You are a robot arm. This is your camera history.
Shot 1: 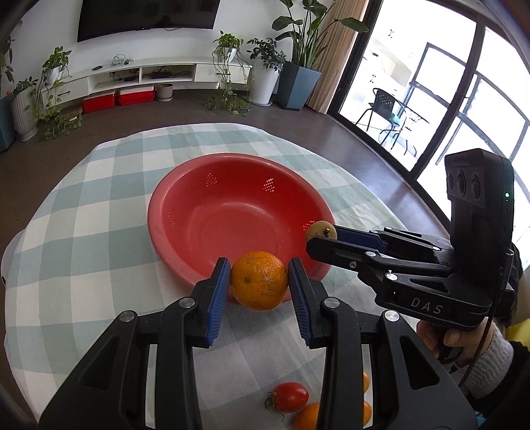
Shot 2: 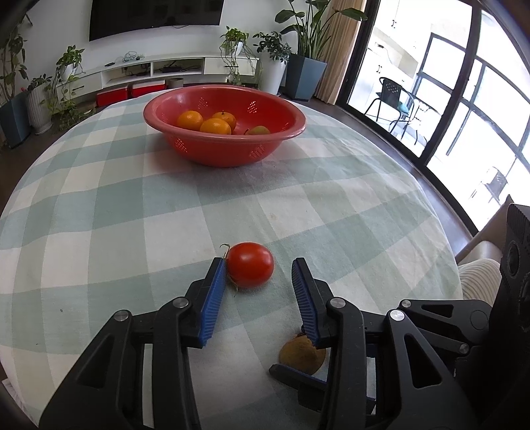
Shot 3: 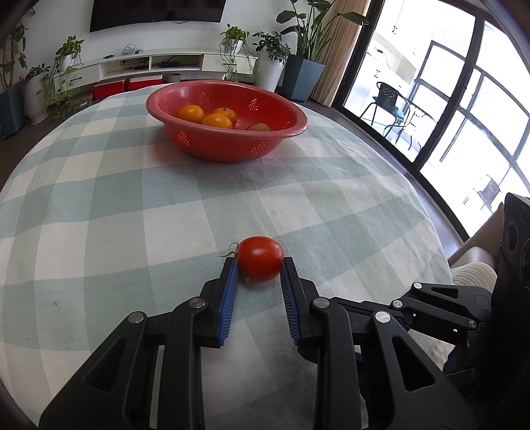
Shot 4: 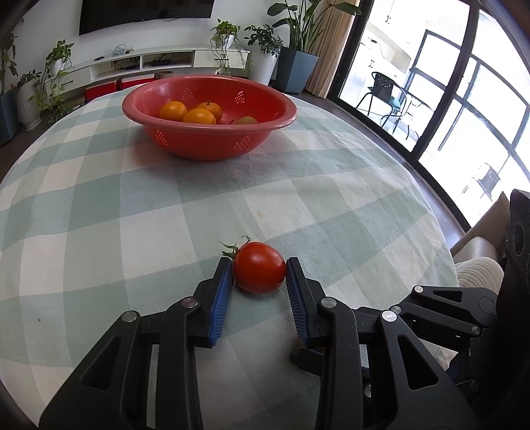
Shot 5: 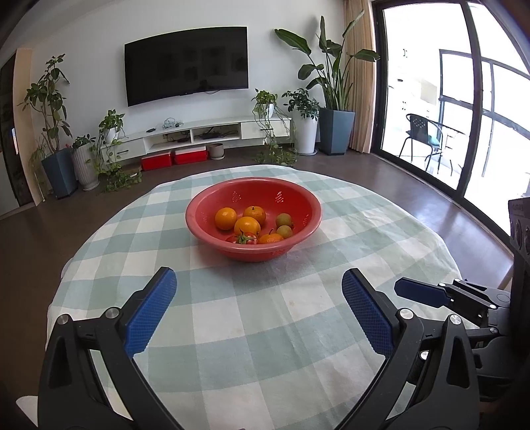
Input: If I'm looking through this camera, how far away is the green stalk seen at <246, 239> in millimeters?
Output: The green stalk seen at <246, 239> is at a depth of 244 mm.
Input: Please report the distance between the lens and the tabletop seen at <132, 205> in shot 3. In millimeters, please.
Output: Seen from the camera, the tabletop seen at <132, 205> in shot 3 lies at a depth of 152 mm.
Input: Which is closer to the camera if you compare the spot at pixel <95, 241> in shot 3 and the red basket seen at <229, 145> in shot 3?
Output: Of the spot at pixel <95, 241> in shot 3 and the red basket seen at <229, 145> in shot 3, the shallower in depth is the spot at pixel <95, 241> in shot 3.
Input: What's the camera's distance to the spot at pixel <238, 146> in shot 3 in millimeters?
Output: The distance between the lens and the spot at pixel <238, 146> in shot 3 is 183 mm.
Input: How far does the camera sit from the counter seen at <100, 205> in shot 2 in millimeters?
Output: The scene depth at the counter seen at <100, 205> in shot 2 is 152 mm.
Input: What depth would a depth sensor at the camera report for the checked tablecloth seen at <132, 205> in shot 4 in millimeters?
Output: The distance from the camera to the checked tablecloth seen at <132, 205> in shot 4 is 145 mm.
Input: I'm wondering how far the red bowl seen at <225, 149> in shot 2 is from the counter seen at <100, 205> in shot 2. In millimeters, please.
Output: The counter seen at <100, 205> in shot 2 and the red bowl seen at <225, 149> in shot 2 sit about 134 mm from each other.
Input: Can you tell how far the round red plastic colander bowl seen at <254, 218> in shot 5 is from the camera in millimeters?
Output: Along the camera's viewing axis, the round red plastic colander bowl seen at <254, 218> in shot 5 is 307 mm out.
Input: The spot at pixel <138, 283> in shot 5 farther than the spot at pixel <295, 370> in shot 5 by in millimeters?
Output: Measured from the camera, the spot at pixel <138, 283> in shot 5 sits behind the spot at pixel <295, 370> in shot 5 by 82 mm.
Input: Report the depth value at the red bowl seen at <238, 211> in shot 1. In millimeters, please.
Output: The camera's distance to the red bowl seen at <238, 211> in shot 1 comes out to 270 mm.
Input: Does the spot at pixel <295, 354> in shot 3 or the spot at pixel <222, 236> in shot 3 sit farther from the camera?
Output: Of the spot at pixel <295, 354> in shot 3 and the spot at pixel <222, 236> in shot 3, the more remote from the camera is the spot at pixel <222, 236> in shot 3.
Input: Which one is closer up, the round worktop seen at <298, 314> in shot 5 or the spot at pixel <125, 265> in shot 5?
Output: Comparing the round worktop seen at <298, 314> in shot 5 with the spot at pixel <125, 265> in shot 5, the nearer to the camera is the round worktop seen at <298, 314> in shot 5.
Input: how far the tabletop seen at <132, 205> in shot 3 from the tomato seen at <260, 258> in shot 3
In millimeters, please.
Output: The distance of the tabletop seen at <132, 205> in shot 3 from the tomato seen at <260, 258> in shot 3 is about 119 mm.
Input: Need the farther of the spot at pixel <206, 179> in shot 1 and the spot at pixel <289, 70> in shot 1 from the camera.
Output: Of the spot at pixel <206, 179> in shot 1 and the spot at pixel <289, 70> in shot 1, the more distant from the viewpoint is the spot at pixel <289, 70> in shot 1.
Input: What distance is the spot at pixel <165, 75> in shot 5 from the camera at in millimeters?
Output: Seen from the camera, the spot at pixel <165, 75> in shot 5 lies at a depth of 1607 mm.
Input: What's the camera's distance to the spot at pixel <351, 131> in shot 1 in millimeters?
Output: The camera's distance to the spot at pixel <351, 131> in shot 1 comes out to 2253 mm.
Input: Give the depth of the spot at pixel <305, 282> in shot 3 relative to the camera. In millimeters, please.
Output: The camera sees the spot at pixel <305, 282> in shot 3 at a depth of 95 mm.
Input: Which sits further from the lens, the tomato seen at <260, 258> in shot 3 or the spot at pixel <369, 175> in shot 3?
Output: Between the spot at pixel <369, 175> in shot 3 and the tomato seen at <260, 258> in shot 3, the one lying at greater depth is the spot at pixel <369, 175> in shot 3.
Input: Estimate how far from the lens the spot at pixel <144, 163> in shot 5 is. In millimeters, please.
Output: From the lens, the spot at pixel <144, 163> in shot 5 is about 1910 mm away.
